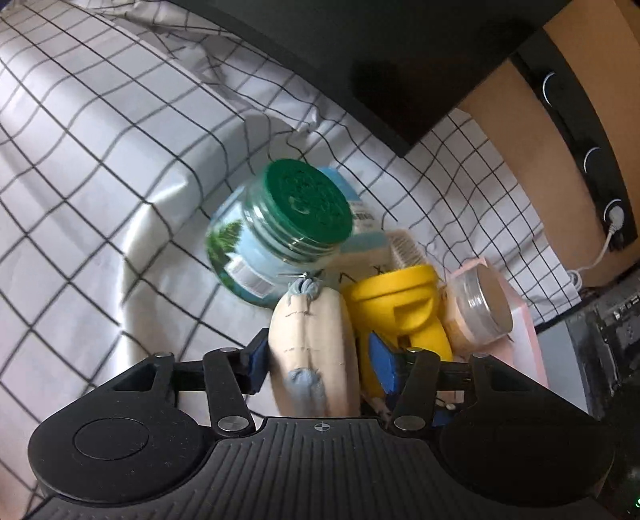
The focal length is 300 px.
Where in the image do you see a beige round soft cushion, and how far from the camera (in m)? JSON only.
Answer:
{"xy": [314, 352], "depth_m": 0.115}

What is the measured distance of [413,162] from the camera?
0.383 meters

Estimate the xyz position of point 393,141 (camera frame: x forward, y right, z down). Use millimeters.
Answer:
(296, 76, -128)

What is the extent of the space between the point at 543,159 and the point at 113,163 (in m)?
0.559

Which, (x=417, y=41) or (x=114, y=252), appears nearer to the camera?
(x=114, y=252)

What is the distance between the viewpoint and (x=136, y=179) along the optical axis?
6.57 inches

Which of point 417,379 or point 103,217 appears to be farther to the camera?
point 103,217

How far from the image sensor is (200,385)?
0.085 meters

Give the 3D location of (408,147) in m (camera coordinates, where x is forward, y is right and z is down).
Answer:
(0.296, 0.092, -0.122)

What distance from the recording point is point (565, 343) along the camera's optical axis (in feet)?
1.465

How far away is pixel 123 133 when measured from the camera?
0.162 m

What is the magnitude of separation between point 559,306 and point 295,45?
66.1cm

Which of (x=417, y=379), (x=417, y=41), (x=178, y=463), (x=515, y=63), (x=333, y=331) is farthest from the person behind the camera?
(x=515, y=63)

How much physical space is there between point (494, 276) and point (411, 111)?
18.5 centimetres

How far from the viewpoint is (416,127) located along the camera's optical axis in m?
0.280

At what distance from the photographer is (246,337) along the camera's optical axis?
18.8cm

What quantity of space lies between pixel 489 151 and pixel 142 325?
489 millimetres

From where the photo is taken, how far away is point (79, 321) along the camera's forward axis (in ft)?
0.398

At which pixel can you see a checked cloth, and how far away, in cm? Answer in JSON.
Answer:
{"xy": [100, 160], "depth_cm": 15.6}
